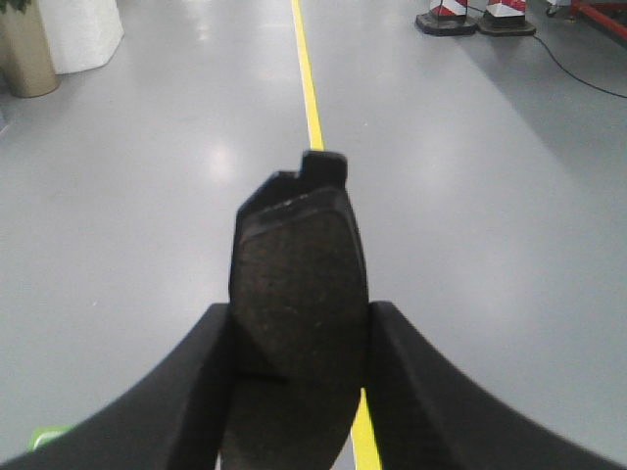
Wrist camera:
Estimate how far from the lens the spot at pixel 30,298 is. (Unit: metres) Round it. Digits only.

1.47

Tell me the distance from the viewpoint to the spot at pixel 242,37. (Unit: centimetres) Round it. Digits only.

325

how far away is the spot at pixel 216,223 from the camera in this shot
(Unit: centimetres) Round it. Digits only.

172

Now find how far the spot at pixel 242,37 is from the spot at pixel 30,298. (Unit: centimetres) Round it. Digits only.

233

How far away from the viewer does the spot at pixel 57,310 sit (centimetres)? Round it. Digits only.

143

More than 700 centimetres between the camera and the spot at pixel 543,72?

no

